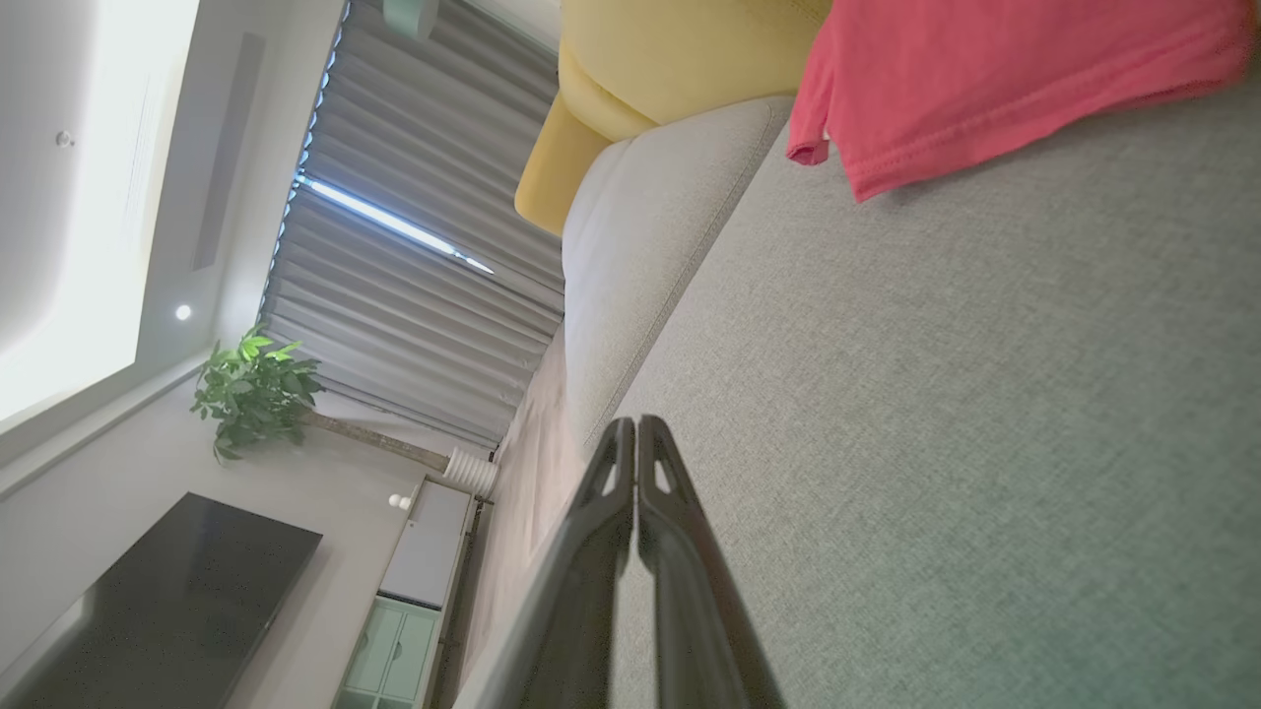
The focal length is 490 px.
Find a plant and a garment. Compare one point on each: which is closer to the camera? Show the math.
Plant: pixel (254, 393), depth ≈ 287.8 cm
Garment: pixel (984, 80), depth ≈ 15.5 cm
Depths: 15.5 < 287.8
Answer: garment
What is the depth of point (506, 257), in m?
3.62
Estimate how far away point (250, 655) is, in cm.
202.4
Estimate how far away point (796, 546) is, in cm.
18.4
